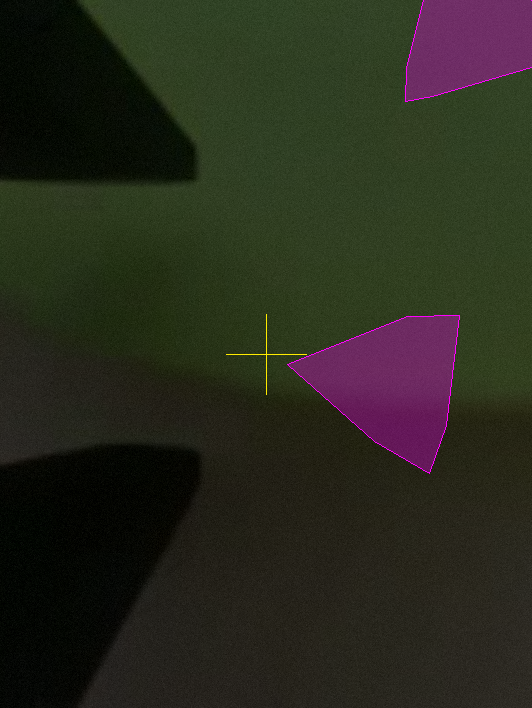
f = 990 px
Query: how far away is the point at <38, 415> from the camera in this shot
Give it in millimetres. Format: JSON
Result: {"estimate_mm": 129}
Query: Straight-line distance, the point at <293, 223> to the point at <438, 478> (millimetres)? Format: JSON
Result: {"estimate_mm": 37}
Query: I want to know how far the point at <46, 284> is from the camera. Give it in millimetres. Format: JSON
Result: {"estimate_mm": 136}
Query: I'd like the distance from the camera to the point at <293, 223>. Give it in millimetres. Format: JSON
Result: {"estimate_mm": 122}
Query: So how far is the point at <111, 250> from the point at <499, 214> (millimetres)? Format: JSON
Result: {"estimate_mm": 51}
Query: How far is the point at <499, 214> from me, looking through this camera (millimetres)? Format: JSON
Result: {"estimate_mm": 112}
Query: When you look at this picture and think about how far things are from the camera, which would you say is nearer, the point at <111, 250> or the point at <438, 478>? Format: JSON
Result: {"estimate": "point at <438, 478>"}
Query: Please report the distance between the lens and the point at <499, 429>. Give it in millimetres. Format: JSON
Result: {"estimate_mm": 105}
